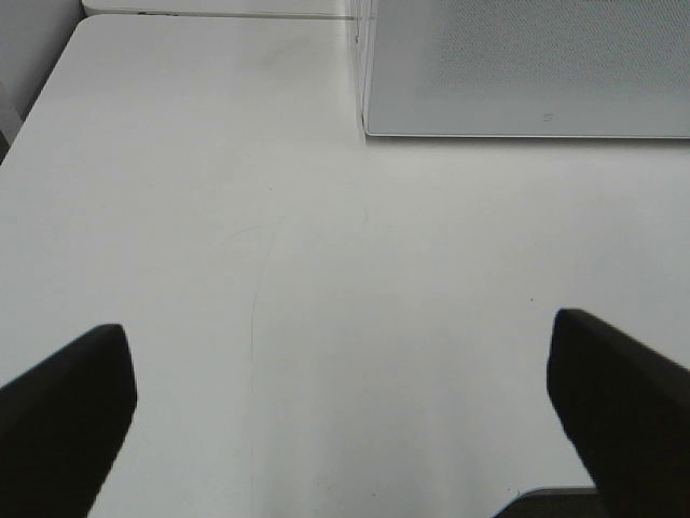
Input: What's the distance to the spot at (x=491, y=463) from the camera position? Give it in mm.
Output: Approx. 345 millimetres
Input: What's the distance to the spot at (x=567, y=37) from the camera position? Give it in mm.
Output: Approx. 461 millimetres
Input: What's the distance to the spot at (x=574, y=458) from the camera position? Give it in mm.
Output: Approx. 349 millimetres
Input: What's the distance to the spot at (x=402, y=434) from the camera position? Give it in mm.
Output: Approx. 356 millimetres
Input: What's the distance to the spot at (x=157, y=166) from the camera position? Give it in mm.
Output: Approx. 515 millimetres
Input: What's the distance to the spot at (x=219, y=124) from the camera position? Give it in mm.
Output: Approx. 559 millimetres
